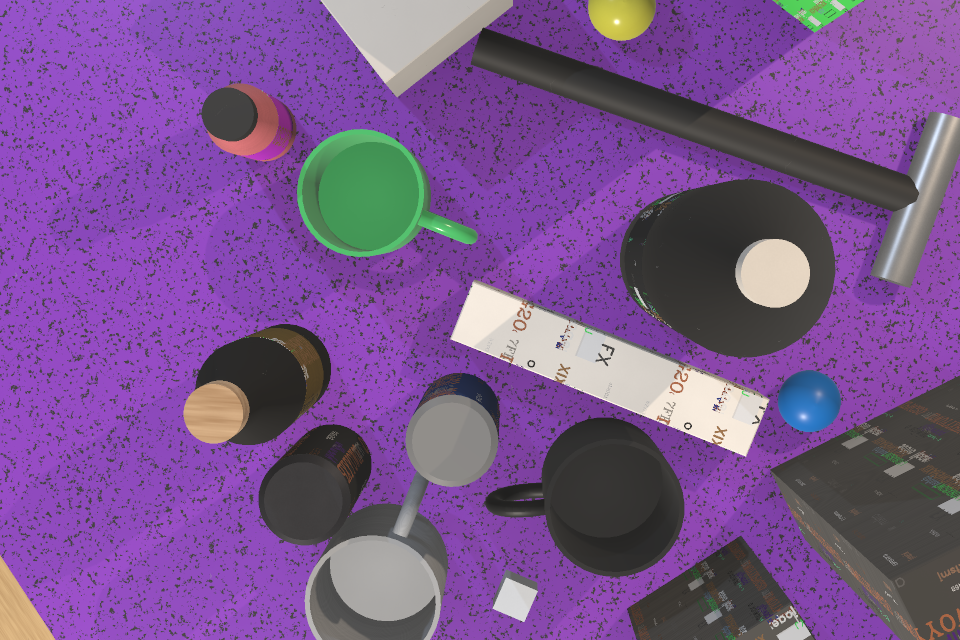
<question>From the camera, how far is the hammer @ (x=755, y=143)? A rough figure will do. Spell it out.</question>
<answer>eight hundred ninety-eight millimetres</answer>
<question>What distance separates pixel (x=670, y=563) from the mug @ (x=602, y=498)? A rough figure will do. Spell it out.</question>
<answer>sixty-four millimetres</answer>
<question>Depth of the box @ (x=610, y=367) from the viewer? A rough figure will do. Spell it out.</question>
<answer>eight hundred ninety millimetres</answer>
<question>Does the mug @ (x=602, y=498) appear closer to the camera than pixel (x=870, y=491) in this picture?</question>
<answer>no</answer>
